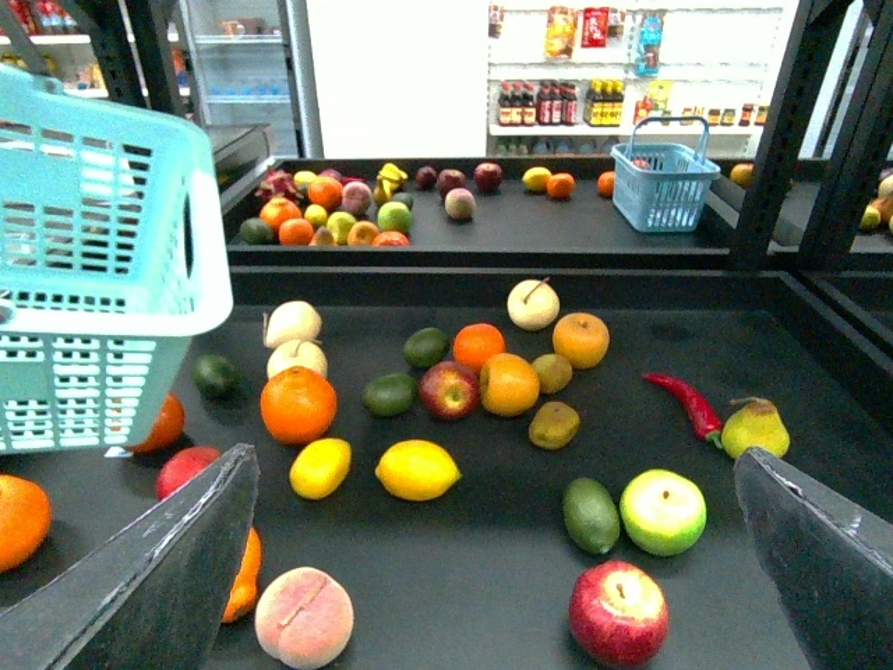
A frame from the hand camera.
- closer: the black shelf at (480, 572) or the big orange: the black shelf
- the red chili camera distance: 74.2 cm
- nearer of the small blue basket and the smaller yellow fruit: the smaller yellow fruit
